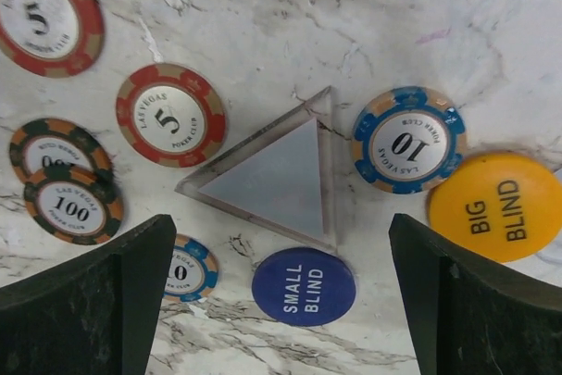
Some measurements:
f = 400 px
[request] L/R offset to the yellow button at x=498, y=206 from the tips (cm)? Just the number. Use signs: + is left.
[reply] -8.1
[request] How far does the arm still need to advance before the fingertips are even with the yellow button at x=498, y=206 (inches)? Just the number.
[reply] 0.2
